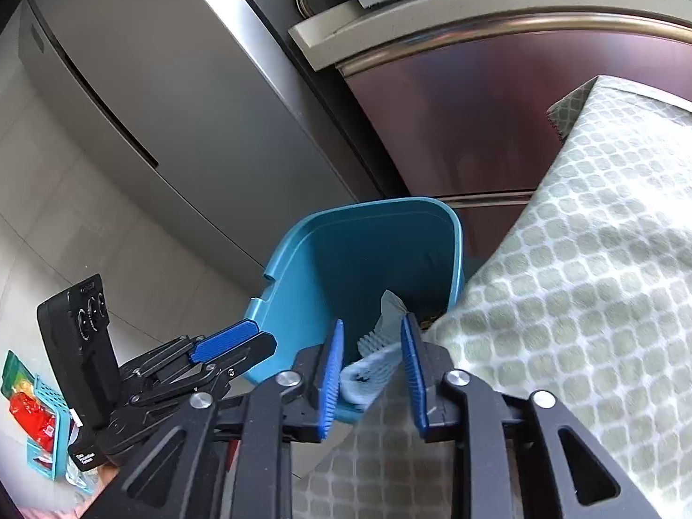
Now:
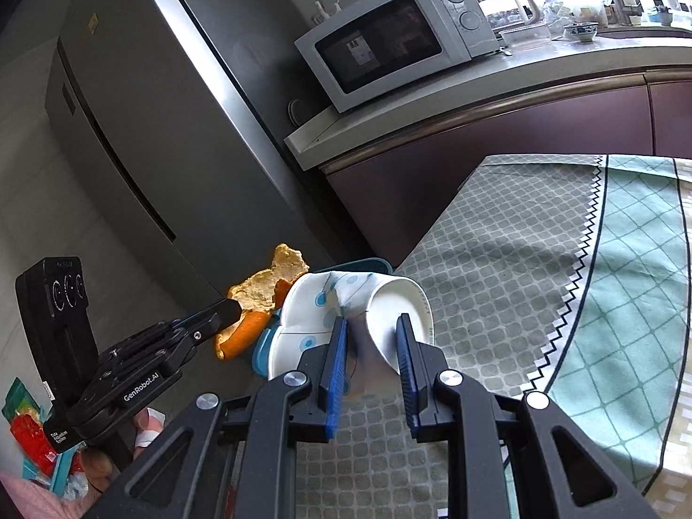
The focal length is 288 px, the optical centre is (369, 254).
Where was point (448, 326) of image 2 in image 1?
[625, 412]
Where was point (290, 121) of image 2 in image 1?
[298, 12]
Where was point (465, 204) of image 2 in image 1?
[606, 141]
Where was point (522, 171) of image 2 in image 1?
[667, 113]
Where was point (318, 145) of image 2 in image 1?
[334, 38]
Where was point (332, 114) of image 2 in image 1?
[354, 8]
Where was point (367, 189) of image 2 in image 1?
[400, 98]
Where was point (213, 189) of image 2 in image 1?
[193, 100]
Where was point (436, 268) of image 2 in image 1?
[593, 263]
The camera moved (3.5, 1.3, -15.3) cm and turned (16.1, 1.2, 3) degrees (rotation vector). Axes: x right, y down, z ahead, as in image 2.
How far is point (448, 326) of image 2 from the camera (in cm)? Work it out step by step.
In image 1: (625, 412)
Lens distortion: too large to triangulate
Depth ≈ 19.5 cm
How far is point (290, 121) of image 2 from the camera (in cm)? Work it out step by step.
In image 1: (298, 12)
Lens distortion: too large to triangulate
Depth ≈ 60.7 cm
